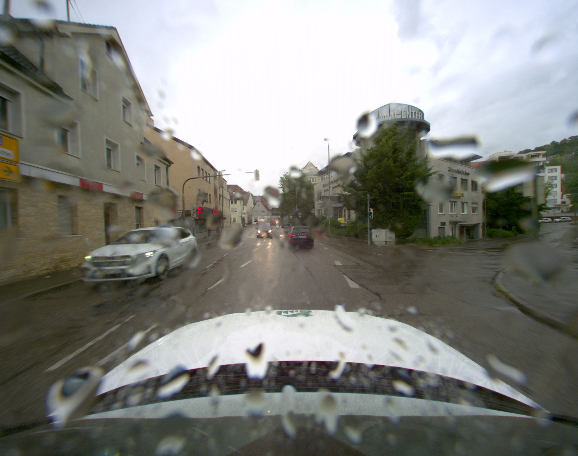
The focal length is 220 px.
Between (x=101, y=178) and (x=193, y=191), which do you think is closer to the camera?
(x=101, y=178)

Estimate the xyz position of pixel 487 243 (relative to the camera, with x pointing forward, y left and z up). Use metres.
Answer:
(27.75, -24.87, -1.90)

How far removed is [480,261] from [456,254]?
11.1ft

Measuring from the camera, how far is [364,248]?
52.7ft

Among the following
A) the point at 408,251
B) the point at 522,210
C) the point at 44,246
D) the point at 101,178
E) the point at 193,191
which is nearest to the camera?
the point at 44,246

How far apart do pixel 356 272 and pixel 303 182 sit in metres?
45.2

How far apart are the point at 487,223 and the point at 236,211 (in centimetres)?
6526

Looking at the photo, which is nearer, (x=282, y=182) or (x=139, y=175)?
(x=139, y=175)

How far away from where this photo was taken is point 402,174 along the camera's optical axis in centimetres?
1877

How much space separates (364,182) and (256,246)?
12.3 m

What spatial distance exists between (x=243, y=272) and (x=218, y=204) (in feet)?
97.6

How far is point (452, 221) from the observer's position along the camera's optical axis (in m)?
27.8

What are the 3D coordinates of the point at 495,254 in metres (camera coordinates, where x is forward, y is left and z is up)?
(16.32, -15.25, -1.91)

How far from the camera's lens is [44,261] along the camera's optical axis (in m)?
7.55

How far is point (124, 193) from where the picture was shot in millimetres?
11331

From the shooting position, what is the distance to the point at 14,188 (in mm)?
6759

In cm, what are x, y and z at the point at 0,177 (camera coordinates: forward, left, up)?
(581, 749, 131)

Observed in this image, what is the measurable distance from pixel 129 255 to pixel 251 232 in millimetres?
28826

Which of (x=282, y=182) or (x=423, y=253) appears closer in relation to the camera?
(x=423, y=253)

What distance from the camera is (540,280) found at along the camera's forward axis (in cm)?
682

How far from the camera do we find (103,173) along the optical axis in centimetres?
1012

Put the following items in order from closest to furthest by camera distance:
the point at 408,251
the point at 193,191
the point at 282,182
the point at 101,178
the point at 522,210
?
the point at 101,178, the point at 408,251, the point at 193,191, the point at 522,210, the point at 282,182

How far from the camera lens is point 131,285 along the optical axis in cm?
630
